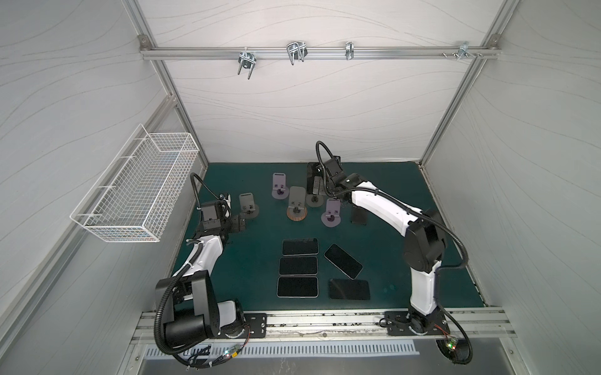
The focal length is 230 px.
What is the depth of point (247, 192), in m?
0.98
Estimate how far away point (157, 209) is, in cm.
60.6
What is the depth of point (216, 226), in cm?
69.3
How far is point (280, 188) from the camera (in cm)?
106.9
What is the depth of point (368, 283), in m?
0.84
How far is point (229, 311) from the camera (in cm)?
62.6
